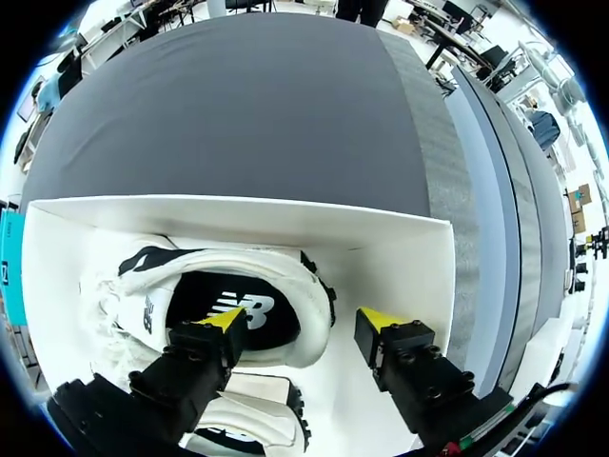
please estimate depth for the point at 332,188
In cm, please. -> 22 centimeters.
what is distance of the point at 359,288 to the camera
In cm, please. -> 18 centimeters.
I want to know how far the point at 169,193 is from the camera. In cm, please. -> 20 centimeters.
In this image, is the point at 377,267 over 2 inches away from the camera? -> Yes.
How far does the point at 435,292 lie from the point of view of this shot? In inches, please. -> 3 inches.
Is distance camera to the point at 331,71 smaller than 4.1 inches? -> No.
